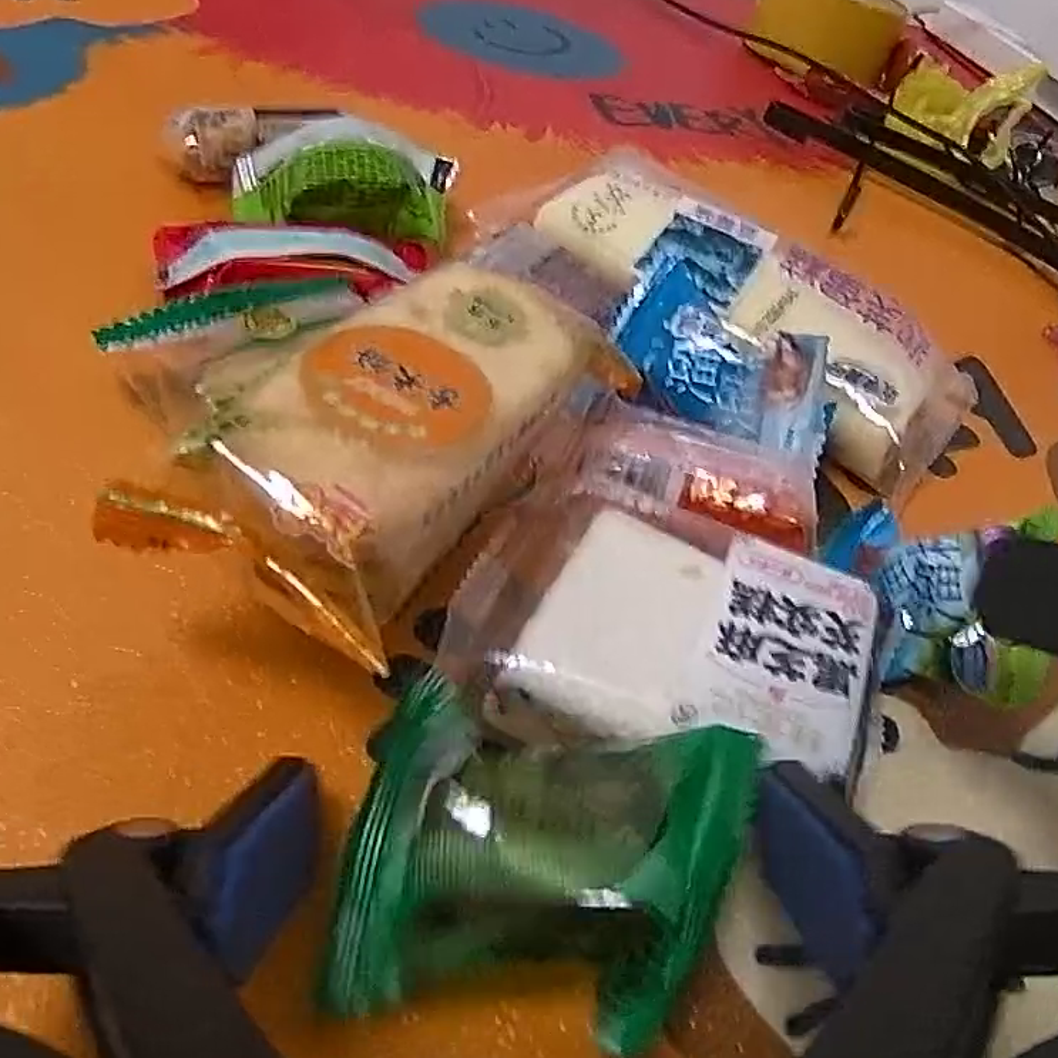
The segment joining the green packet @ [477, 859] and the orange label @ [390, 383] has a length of seventy-nine millimetres.
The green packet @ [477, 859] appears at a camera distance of one hundred forty-one millimetres.
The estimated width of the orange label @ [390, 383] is thirty-three millimetres.
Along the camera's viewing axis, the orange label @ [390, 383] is one hundred seventy-five millimetres out.
